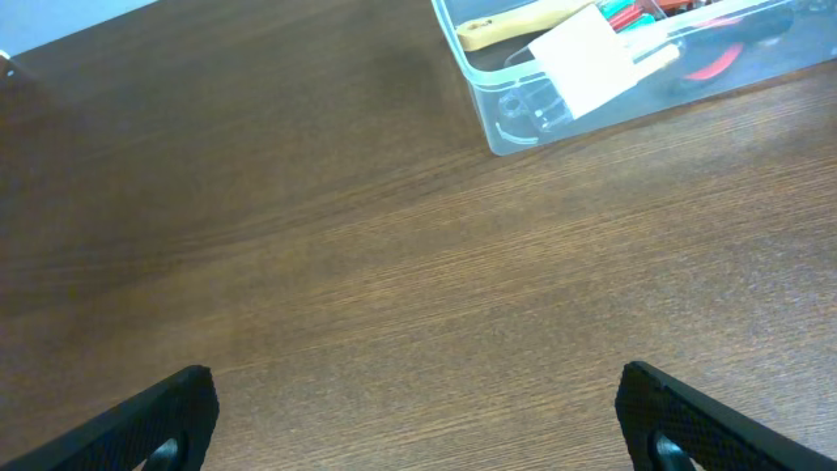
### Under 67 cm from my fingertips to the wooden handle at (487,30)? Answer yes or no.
yes

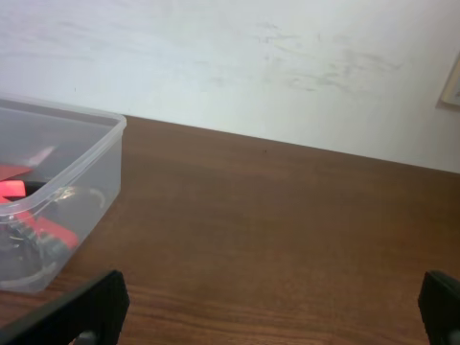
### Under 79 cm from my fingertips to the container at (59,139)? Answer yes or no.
yes

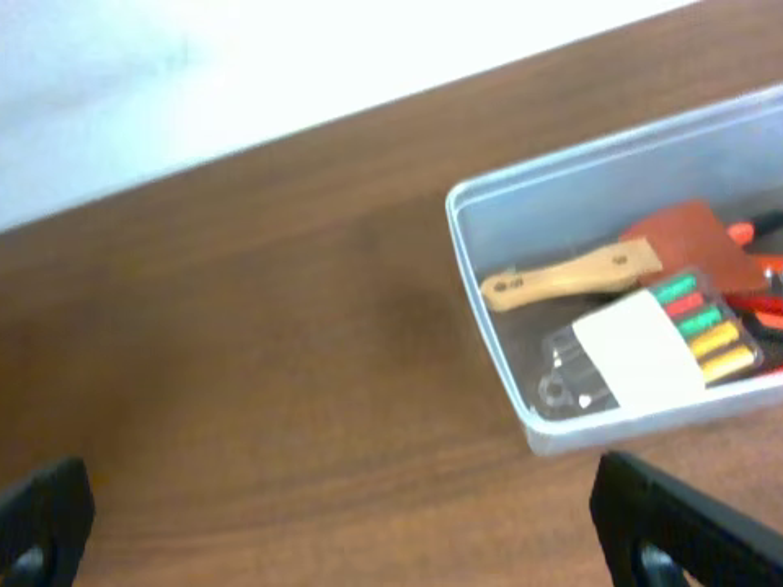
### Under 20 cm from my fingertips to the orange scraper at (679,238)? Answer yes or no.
no

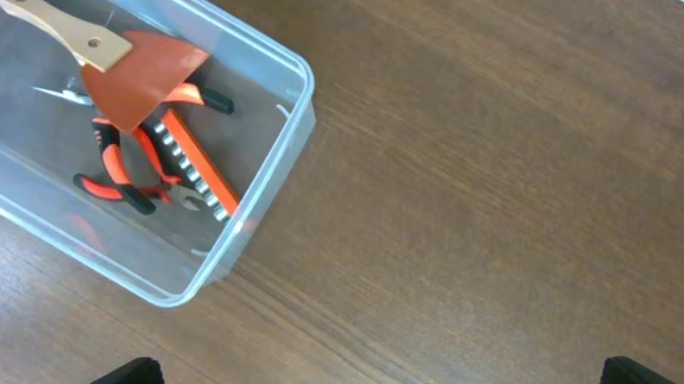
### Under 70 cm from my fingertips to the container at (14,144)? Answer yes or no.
yes

